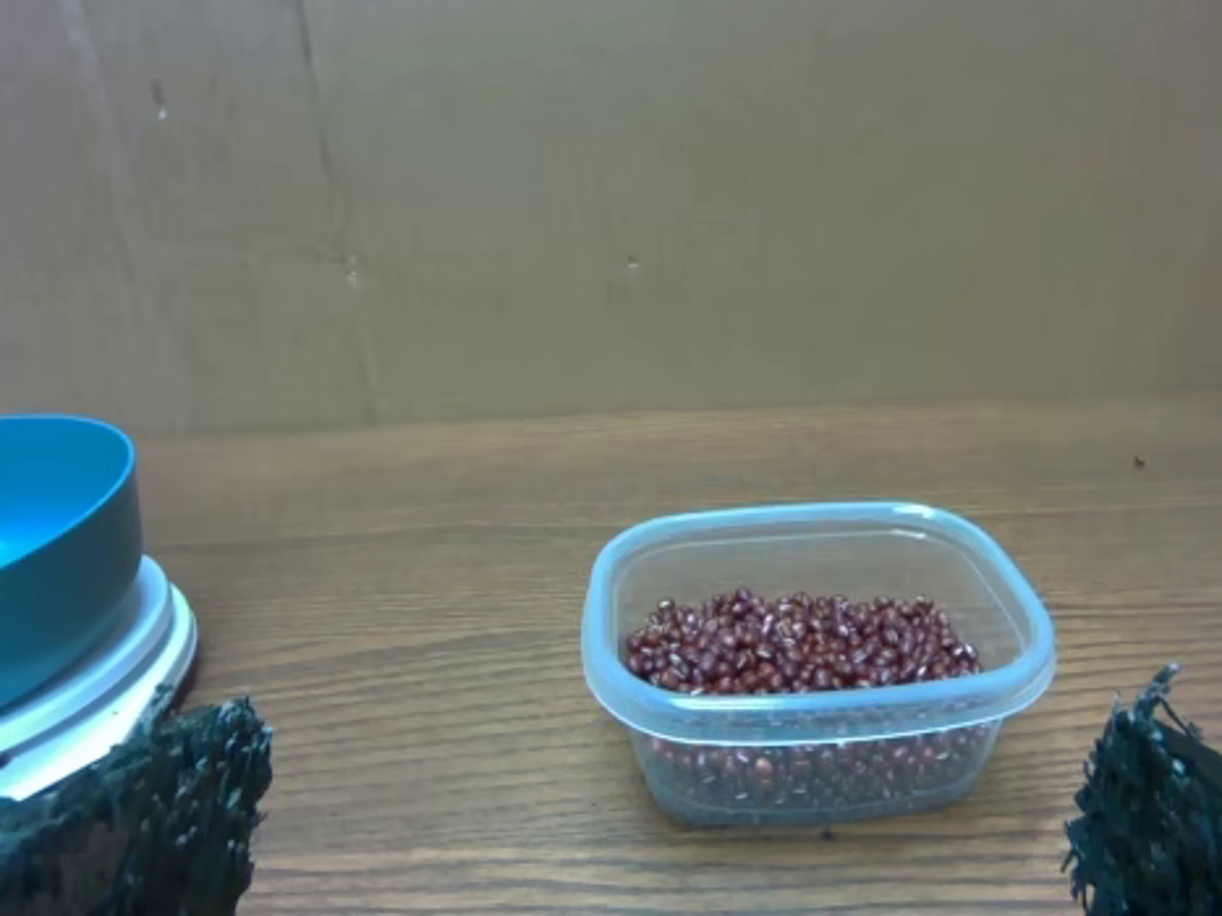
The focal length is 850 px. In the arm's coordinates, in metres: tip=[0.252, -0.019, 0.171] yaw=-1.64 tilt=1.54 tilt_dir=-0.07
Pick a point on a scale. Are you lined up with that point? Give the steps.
Scale: at (14, 755)
Spot straight below the gripper: below the image
Offset right in the image ~ -0.247 m
Offset up in the image ~ 0.151 m
Image right, in the arm's axes = (cos(yaw), sin(yaw)) = (cos(-1.64), sin(-1.64)) = (-0.069, -0.998)
Image up, in the arm's axes = (-sin(yaw), cos(yaw)) = (0.998, -0.069)
Move = offset right * image right + offset up * image up = -0.247 * (-0.069, -0.998) + 0.151 * (0.998, -0.069) = (0.168, 0.236) m
Target = tip + move = (0.252, -0.019) + (0.168, 0.236) = (0.420, 0.217) m
Distance to move = sqrt(0.168**2 + 0.236**2) = 0.290 m
Lined up (within 0.02 m)? 0.290 >= 0.02, so no
